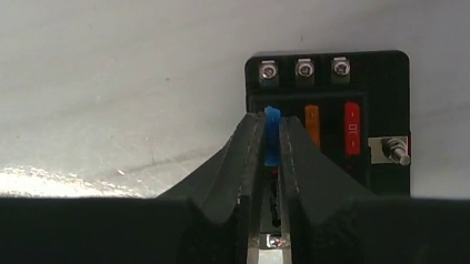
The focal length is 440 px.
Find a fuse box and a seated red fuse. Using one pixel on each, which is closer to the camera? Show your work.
Fuse box: at (382, 94), depth ≈ 18.9 cm
Seated red fuse: at (352, 128), depth ≈ 16.6 cm
Comparison: 16.6 < 18.9
Closer to the camera: seated red fuse
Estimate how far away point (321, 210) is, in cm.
7.0
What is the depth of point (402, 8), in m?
0.189
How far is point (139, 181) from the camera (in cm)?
19.2
